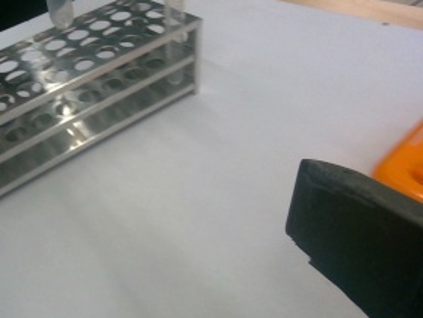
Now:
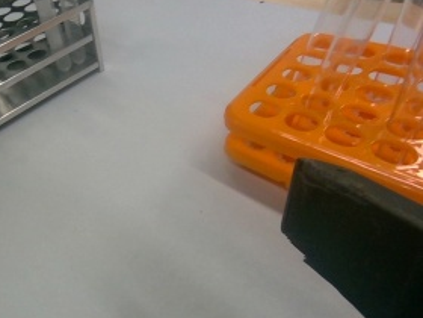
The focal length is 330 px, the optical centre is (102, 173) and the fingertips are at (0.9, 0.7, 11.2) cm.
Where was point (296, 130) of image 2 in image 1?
out of view
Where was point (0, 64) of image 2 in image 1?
[94, 84]
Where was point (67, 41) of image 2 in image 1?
[166, 62]
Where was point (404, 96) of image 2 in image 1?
out of view
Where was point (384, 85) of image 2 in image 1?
out of view
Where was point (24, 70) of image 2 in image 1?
[117, 93]
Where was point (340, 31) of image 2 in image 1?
out of view
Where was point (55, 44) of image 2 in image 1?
[153, 65]
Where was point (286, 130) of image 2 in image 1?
out of view
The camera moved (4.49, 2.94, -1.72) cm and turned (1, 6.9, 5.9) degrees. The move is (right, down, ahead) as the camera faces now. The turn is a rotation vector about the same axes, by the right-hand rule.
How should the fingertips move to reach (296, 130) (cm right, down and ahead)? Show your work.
Same point in image 1: out of view, so can't triangulate
Depth ≈ 18.6 cm
Right of the camera ≈ 11.1 cm
Down from the camera ≈ -2.4 cm
From the fingertips = (right, down, depth) - fingertips = (11.1, -2.4, 18.6) - (0.9, 0.7, 11.2) = (10.2, -3.1, 7.4) cm
Between the fingers? no
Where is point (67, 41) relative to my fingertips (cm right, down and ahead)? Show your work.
Same point in image 1: (166, 62)
Lens distortion: small
Corrected for the turn = (166, 62) rotated by (-1, -6.9, -5.9) degrees = (114, 66)
Disparity in x = 114 - 67 = 47 px
Pixels from centre = 114 - 102 = 12 px
Depth = (focal length · move right - pixels from centre · move ahead) / disparity = (330 · 4.49 - 12 · (-1.72)) / 47 = (1481.7 - (-20.64)) / 47 = 1502.34 / 47 = 32.0 cm
Right of the camera = (x - centre x) · depth / focal length = (67 - 102) · 32.0 / 330 = -3.4 cm
Down from the camera = (y - centre y) · depth / focal length = (41 - 173) · 32.0 / 330 = -12.8 cm
From the fingertips = (right, down, depth) - fingertips = (-3.4, -12.8, 32.0) - (0.9, 0.7, 11.2) = (-4.3, -13.5, 20.8) cm
Between the fingers? no
